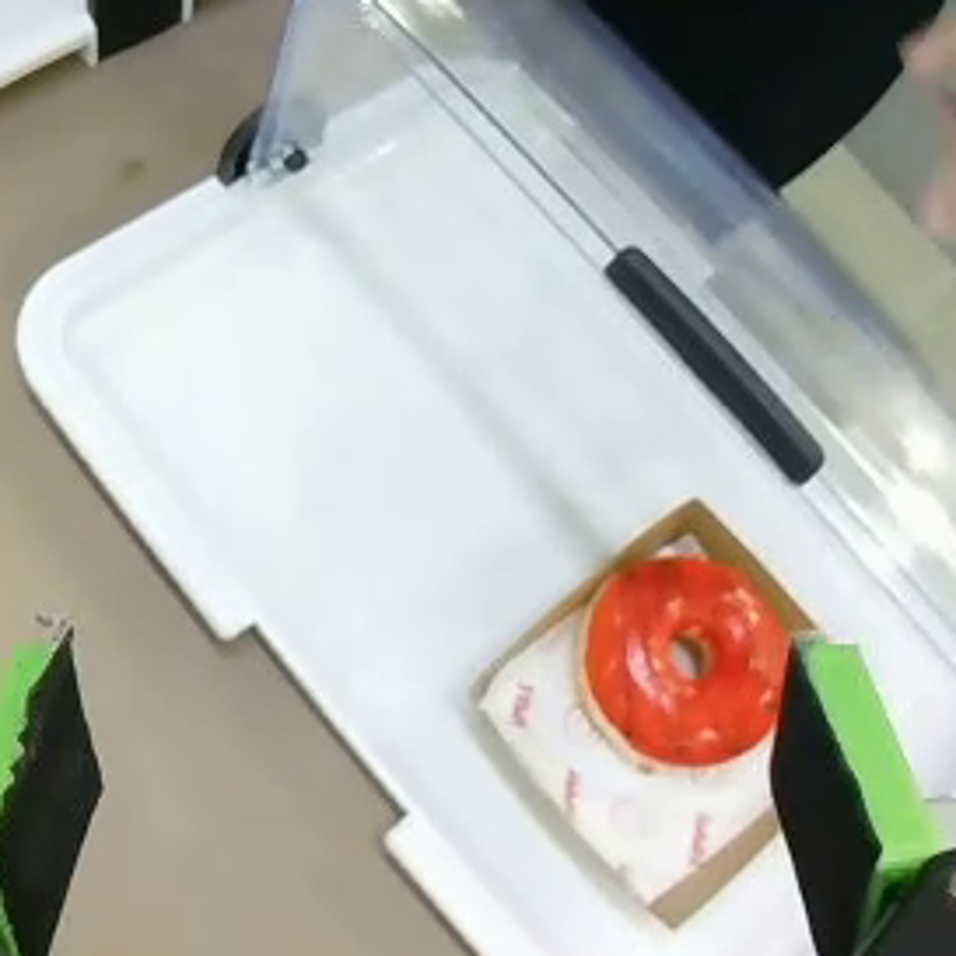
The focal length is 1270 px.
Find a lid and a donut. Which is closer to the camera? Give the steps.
Lid: at (449, 22), depth: about 45.2 cm
Donut: at (681, 635), depth: about 52.1 cm
Compare the depths: 45.2 < 52.1
Answer: lid
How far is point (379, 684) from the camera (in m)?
0.51
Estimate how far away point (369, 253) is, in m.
0.61
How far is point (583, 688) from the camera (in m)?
0.52
